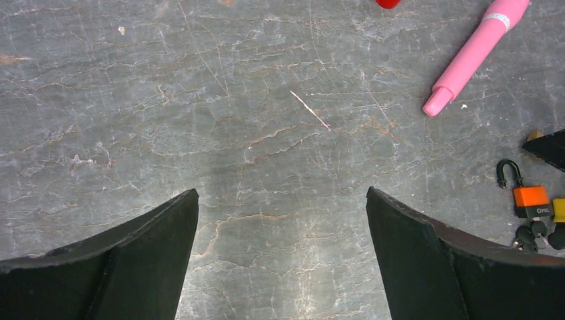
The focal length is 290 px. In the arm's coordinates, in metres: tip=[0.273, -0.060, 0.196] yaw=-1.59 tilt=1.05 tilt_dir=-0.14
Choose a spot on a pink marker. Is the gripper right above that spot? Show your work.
Pink marker: pixel (479, 43)
Spot straight below the gripper: (250, 201)
Offset right in the image: about 0.300 m
Offset up in the image: about 0.212 m
Image right, in the arm's axes = (cos(yaw), sin(yaw)) = (cos(-1.59), sin(-1.59)) = (-0.019, -1.000)
Image up, in the arm's axes = (-sin(yaw), cos(yaw)) = (1.000, -0.019)
Move = offset right * image right + offset up * image up = 0.300 * (-0.019, -1.000) + 0.212 * (1.000, -0.019) = (0.206, -0.304) m
Goal = tip + move = (0.273, -0.060) + (0.206, -0.304) = (0.479, -0.364) m
Distance to move = sqrt(0.206^2 + (-0.304)^2) = 0.367 m
Lined up (within 0.02 m)? 0.367 >= 0.02, so no
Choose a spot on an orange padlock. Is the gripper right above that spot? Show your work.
Orange padlock: pixel (532, 207)
Spot straight below the gripper: (250, 201)
Offset right in the image: about 0.384 m
Offset up in the image: about -0.007 m
Image right, in the arm's axes = (cos(yaw), sin(yaw)) = (cos(-1.59), sin(-1.59)) = (-0.019, -1.000)
Image up, in the arm's axes = (-sin(yaw), cos(yaw)) = (1.000, -0.019)
Move = offset right * image right + offset up * image up = 0.384 * (-0.019, -1.000) + (-0.007) * (1.000, -0.019) = (-0.014, -0.384) m
Goal = tip + move = (0.273, -0.060) + (-0.014, -0.384) = (0.259, -0.444) m
Distance to move = sqrt((-0.014)^2 + (-0.384)^2) = 0.384 m
Lined up (within 0.02 m)? 0.384 >= 0.02, so no
